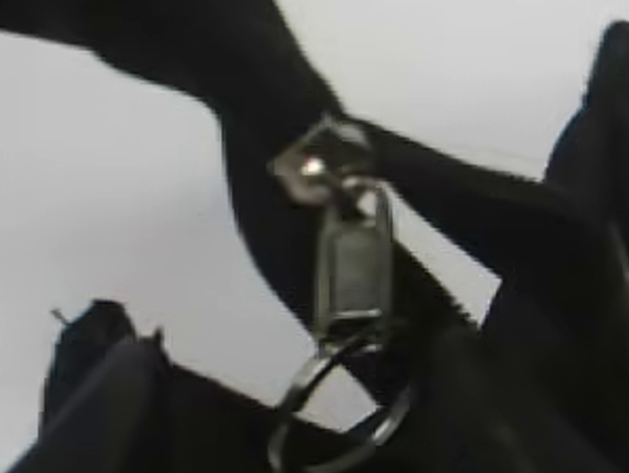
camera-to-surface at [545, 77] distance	35.8 centimetres
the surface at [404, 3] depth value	37.5 centimetres
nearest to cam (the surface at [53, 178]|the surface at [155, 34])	the surface at [155, 34]
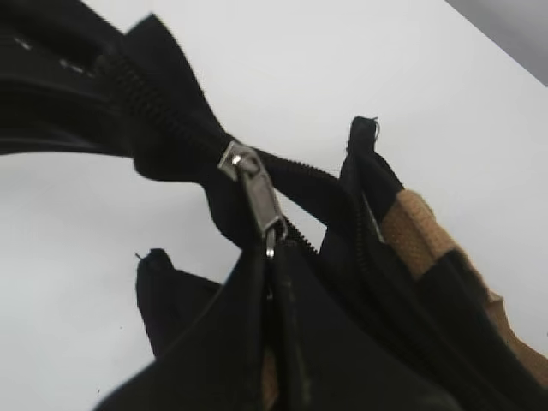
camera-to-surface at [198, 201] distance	34.5 centimetres
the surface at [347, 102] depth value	37.5 centimetres
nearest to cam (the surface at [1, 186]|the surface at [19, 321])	the surface at [19, 321]
